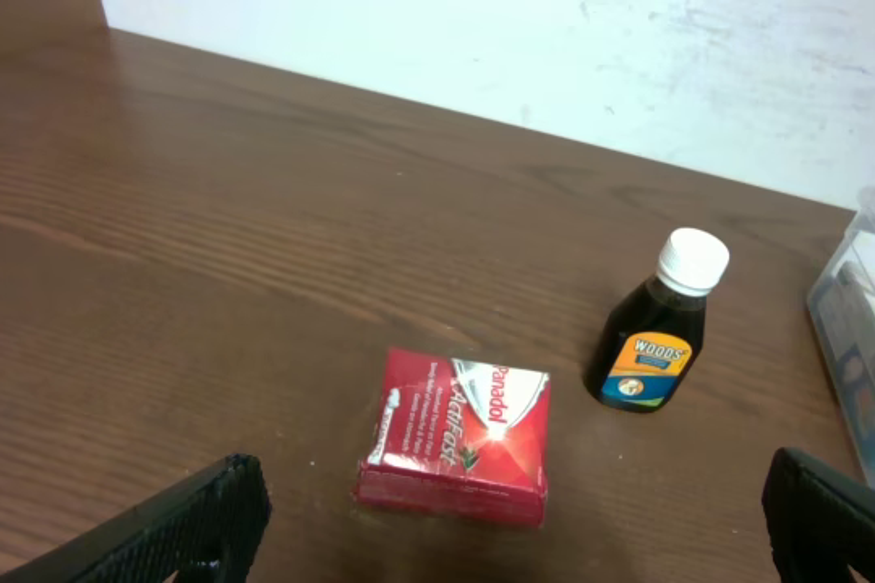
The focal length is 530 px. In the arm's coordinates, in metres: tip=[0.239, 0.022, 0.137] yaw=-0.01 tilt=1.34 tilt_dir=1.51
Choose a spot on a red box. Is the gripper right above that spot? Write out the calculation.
Red box: at (457, 455)
Going straight down, the gripper lands: below the picture
Offset right in the picture ≈ 0.005 m
Offset up in the picture ≈ 0.081 m
Picture right, in the arm's axes = (cos(yaw), sin(yaw)) = (cos(-0.01), sin(-0.01)) = (1.000, -0.010)
Picture up, in the arm's axes = (-sin(yaw), cos(yaw)) = (0.010, 1.000)
Move = offset right · picture right + offset up · picture up = 0.005 · (1.000, -0.010) + 0.081 · (0.010, 1.000) = (0.006, 0.081) m
Target = tip + move = (0.239, 0.022) + (0.006, 0.081) = (0.245, 0.103) m
Distance to move = √(0.006² + 0.081²) = 0.081 m
Lined up (within 0.02 m)? 0.081 ≥ 0.02, so no
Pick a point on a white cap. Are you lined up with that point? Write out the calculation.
White cap: at (695, 253)
Going straight down, the gripper lands: below the picture
Offset right in the picture ≈ 0.102 m
Offset up in the picture ≈ 0.153 m
Picture right, in the arm's axes = (cos(yaw), sin(yaw)) = (cos(-0.01), sin(-0.01)) = (1.000, -0.010)
Picture up, in the arm's axes = (-sin(yaw), cos(yaw)) = (0.010, 1.000)
Move = offset right · picture right + offset up · picture up = 0.102 · (1.000, -0.010) + 0.153 · (0.010, 1.000) = (0.104, 0.152) m
Target = tip + move = (0.239, 0.022) + (0.104, 0.152) = (0.343, 0.174) m
Distance to move = √(0.104² + 0.152²) = 0.184 m
Lined up (within 0.02 m)? 0.184 ≥ 0.02, so no
